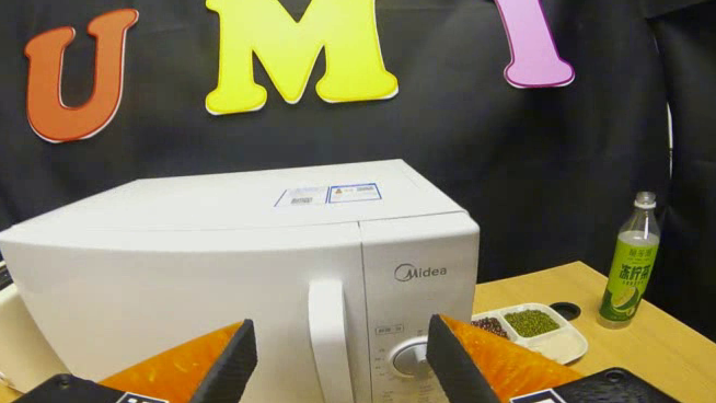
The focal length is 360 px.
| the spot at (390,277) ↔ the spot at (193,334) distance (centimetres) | 14.0 |
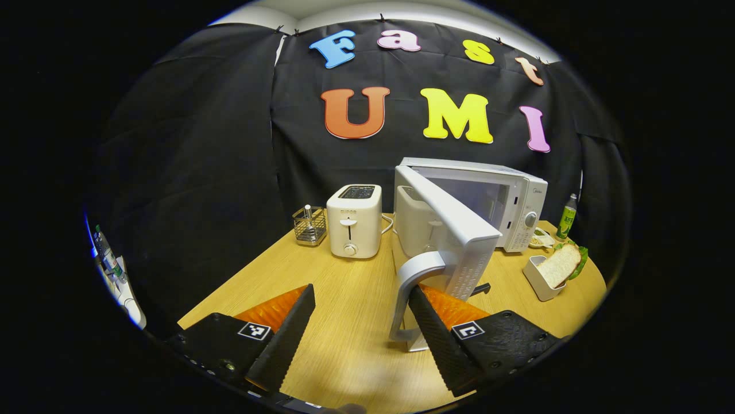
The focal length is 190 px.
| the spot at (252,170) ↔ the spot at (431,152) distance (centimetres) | 76.9 |
